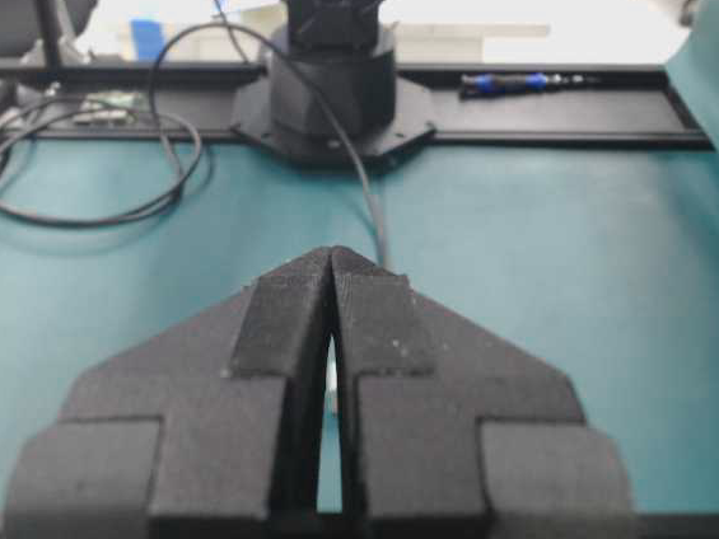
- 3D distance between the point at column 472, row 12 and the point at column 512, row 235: 592 millimeters
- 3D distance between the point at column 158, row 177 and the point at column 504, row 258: 269 millimeters
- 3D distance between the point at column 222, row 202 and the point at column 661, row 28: 2648 millimeters
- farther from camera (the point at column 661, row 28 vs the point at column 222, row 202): The point at column 661, row 28
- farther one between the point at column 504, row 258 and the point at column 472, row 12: The point at column 472, row 12
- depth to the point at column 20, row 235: 554 millimeters
